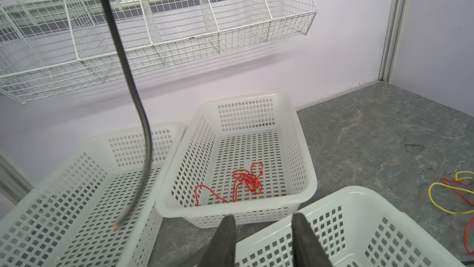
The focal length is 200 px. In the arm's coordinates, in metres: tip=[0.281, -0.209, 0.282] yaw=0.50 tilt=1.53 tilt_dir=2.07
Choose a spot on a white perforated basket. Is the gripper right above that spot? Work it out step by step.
White perforated basket: pixel (385, 254)
Spot straight below the gripper: below the image
Offset right in the image ≈ 0.151 m
Offset up in the image ≈ 0.088 m
Image right, in the arm's axes = (cos(yaw), sin(yaw)) = (cos(0.50), sin(0.50)) = (0.878, 0.479)
Image up, in the arm's axes = (-sin(yaw), cos(yaw)) = (-0.479, 0.878)
Move = offset right · image right + offset up · image up = 0.151 · (0.878, 0.479) + 0.088 · (-0.479, 0.878) = (0.090, 0.150) m
Goal = tip + move = (0.281, -0.209) + (0.090, 0.150) = (0.371, -0.059) m
Length of the move = √(0.090² + 0.150²) = 0.175 m
Lined up (within 0.02 m)? 0.175 ≥ 0.02, so no
